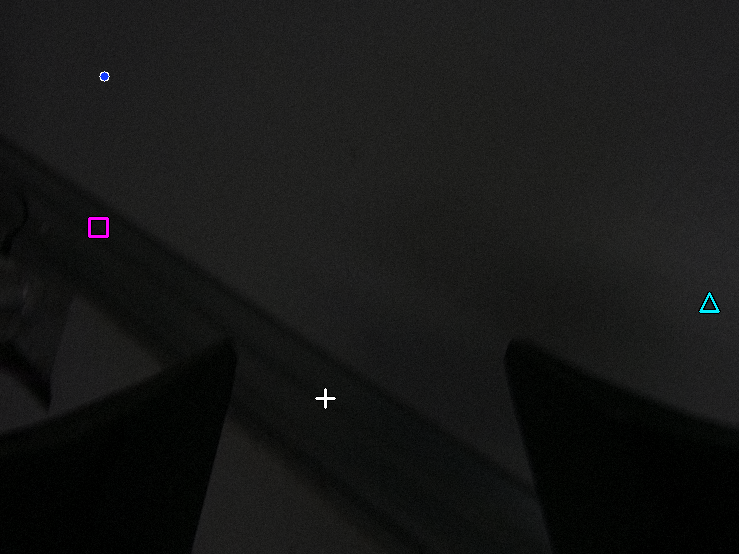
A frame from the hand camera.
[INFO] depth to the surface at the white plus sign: 28 centimeters
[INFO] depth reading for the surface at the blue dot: 39 centimeters
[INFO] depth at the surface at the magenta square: 39 centimeters
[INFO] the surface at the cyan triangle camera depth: 19 centimeters
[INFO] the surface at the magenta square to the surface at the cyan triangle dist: 44 centimeters
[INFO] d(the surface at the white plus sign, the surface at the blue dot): 34 centimeters
